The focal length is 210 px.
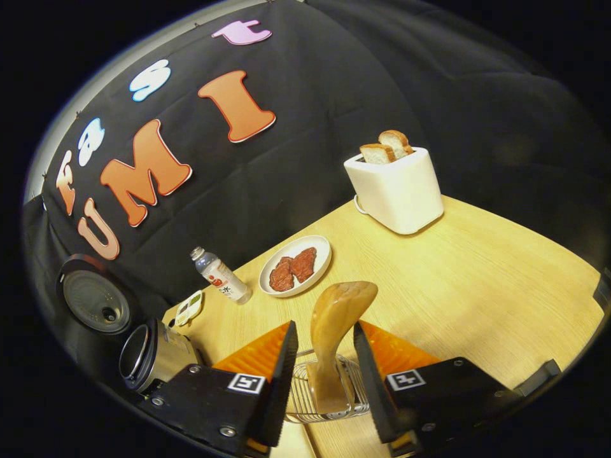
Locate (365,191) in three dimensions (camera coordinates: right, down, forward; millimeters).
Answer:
(125, -90, 412)

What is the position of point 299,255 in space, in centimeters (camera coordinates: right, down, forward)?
(-1.6, 7.6, 51.2)

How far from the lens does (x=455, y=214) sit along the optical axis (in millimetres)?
336

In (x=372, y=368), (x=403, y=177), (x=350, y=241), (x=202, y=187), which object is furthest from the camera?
(x=202, y=187)

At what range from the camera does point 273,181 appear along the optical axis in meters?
0.647

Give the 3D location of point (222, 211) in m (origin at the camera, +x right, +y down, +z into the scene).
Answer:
(-0.285, -0.069, 0.653)

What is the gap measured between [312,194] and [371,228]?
28.7 centimetres

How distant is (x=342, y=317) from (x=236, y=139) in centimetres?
64.1

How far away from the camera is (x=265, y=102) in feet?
1.720

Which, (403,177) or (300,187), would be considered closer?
(403,177)

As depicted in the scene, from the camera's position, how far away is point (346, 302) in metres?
0.108

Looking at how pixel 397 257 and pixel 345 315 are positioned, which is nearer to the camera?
pixel 345 315

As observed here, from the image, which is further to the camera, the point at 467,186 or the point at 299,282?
the point at 467,186

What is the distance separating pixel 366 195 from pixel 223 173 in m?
0.459

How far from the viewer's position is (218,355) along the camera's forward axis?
1.143 ft

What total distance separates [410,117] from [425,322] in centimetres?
78.9

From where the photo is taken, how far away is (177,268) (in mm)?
705

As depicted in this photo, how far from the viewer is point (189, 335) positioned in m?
0.478

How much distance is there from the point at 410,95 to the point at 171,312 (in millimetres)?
1401

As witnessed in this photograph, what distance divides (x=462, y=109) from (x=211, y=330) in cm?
103.6

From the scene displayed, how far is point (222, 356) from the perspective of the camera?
0.339 metres

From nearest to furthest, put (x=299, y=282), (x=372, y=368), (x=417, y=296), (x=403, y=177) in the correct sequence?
(x=372, y=368)
(x=417, y=296)
(x=403, y=177)
(x=299, y=282)

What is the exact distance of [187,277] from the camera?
730mm
